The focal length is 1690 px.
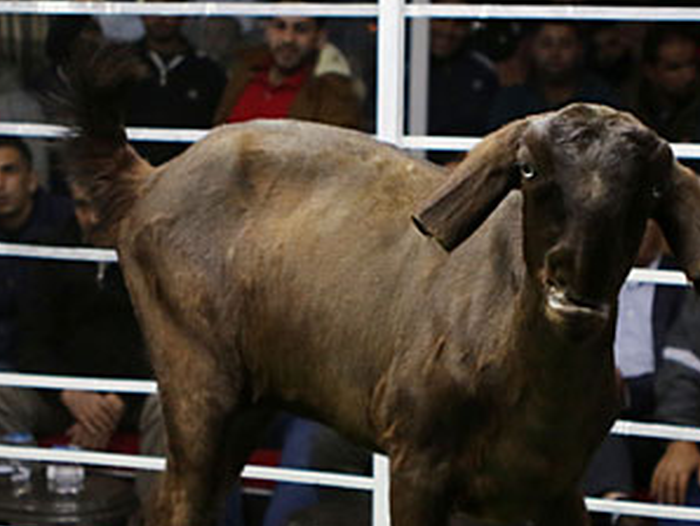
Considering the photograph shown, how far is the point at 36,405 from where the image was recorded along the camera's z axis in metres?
5.87

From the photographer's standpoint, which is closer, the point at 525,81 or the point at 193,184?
the point at 193,184

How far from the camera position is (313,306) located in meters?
3.24

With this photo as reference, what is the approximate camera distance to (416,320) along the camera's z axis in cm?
303

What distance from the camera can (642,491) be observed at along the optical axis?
5.30m

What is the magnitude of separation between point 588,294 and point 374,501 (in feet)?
7.01

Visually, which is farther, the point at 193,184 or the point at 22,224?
the point at 22,224

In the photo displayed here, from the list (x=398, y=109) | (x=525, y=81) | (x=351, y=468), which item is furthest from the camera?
(x=525, y=81)

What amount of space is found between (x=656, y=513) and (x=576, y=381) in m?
1.67

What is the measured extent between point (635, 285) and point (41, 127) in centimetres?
190

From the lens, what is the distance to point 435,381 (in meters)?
2.94

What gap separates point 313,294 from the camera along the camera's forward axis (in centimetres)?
324

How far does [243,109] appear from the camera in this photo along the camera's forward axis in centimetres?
588

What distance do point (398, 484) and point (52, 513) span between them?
2.71 metres

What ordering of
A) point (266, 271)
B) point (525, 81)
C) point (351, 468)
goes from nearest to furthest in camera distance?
point (266, 271) → point (351, 468) → point (525, 81)

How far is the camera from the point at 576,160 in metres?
2.58

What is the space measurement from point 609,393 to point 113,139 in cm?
130

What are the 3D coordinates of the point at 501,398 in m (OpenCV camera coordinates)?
(0.26, 0.23, 2.88)

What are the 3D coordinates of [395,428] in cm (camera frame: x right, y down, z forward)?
(8, 29, 299)

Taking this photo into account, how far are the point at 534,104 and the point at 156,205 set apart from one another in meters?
2.85

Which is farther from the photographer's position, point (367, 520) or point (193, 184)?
point (367, 520)

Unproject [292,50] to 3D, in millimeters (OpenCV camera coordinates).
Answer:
(-200, -739, 5964)

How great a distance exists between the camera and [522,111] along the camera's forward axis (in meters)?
6.13
